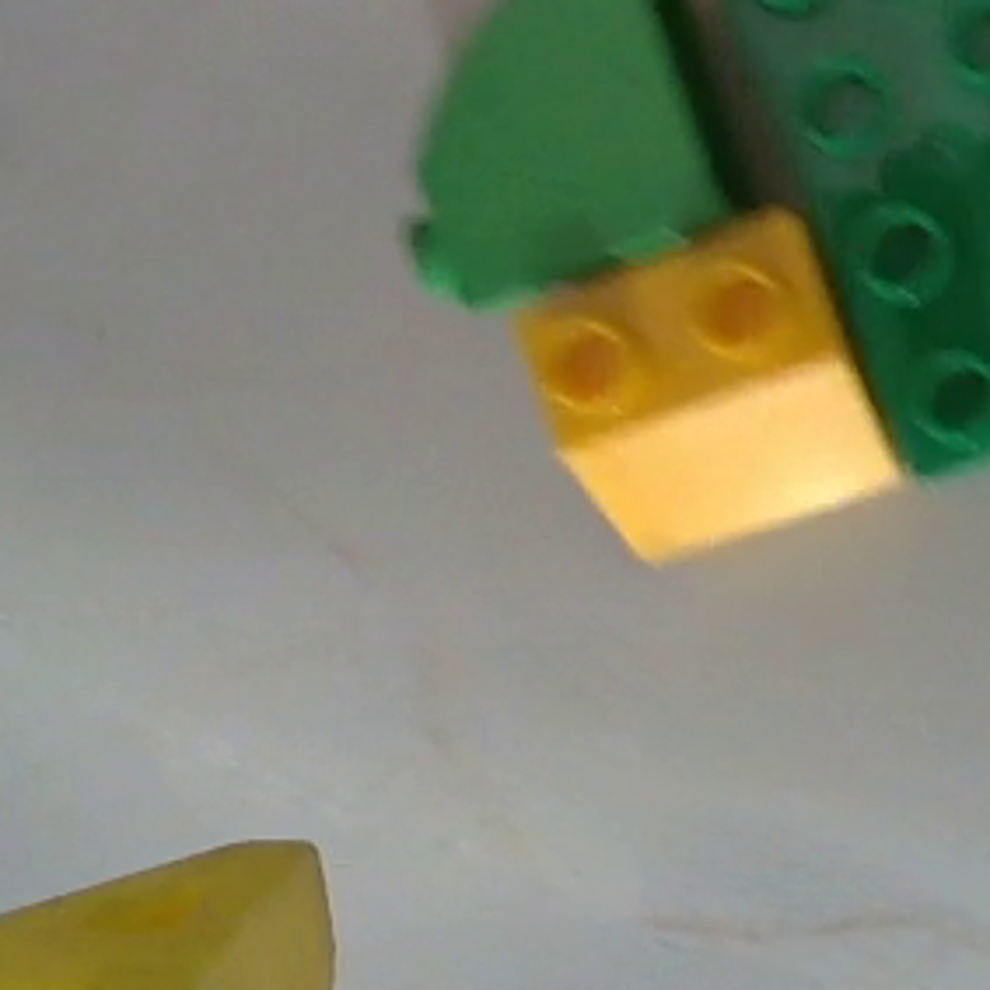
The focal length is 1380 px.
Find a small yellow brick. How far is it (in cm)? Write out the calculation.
Position in the image: (701, 386)
Edge pixels: (560, 455), (846, 340)
Size in the image = √((846 − 560)² + (455 − 340)²) = 308 px
Physical size ≈ 3.2 cm
Depth = focal length × physical size / size in the image = 1380 × 3.2 / 308 = 14.3 cm
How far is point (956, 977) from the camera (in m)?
0.172
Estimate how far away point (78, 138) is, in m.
0.180
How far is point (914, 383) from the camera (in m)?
0.139
